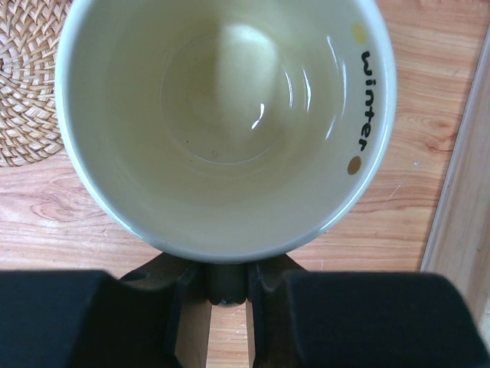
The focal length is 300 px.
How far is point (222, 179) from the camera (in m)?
0.134
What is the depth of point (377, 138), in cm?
7.5
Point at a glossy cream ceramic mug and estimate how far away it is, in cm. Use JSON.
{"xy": [225, 124], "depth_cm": 15.4}
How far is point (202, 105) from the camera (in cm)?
15.1
